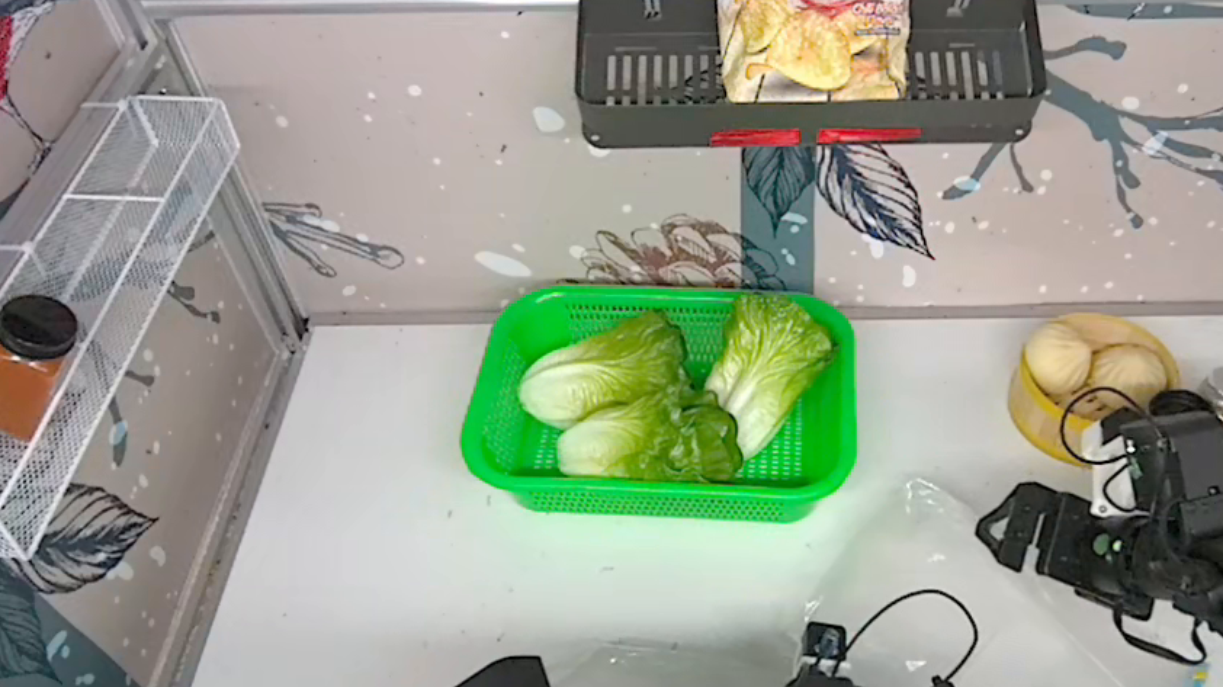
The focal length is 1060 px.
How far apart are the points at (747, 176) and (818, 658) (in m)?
0.588
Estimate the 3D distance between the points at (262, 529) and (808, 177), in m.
0.677
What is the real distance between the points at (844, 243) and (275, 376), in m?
0.691
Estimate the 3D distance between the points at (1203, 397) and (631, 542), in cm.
56.8
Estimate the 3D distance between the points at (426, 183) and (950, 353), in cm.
60.7
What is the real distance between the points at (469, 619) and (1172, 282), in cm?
87.2
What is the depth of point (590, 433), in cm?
100.8
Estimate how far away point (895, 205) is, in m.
1.195
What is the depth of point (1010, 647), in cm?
94.9
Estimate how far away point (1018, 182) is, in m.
1.182
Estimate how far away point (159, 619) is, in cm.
101.8
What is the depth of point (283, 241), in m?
1.203
